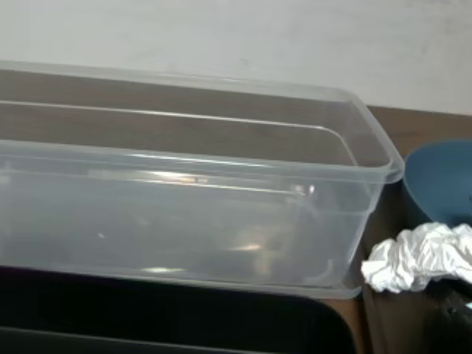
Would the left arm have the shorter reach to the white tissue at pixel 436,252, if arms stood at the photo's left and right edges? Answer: no
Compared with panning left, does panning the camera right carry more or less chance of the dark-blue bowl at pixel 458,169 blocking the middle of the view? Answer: more
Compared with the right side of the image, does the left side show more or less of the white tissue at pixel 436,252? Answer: less
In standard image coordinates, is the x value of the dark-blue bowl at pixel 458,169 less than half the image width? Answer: no
